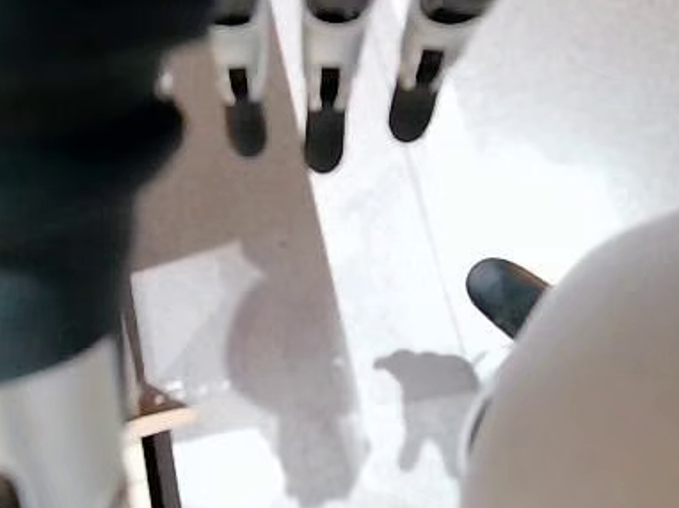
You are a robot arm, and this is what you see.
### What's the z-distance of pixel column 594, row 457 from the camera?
~17.1 centimeters

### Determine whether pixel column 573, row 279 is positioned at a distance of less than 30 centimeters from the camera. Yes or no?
Yes

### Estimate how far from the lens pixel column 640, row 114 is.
~63.3 centimeters

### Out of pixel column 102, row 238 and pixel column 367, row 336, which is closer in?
Pixel column 102, row 238

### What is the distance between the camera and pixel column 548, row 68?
~65.0 centimeters

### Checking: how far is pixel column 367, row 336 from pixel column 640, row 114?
~35.2 centimeters

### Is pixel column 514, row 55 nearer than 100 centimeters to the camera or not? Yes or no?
Yes

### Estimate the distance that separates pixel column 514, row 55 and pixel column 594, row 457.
~56.6 centimeters

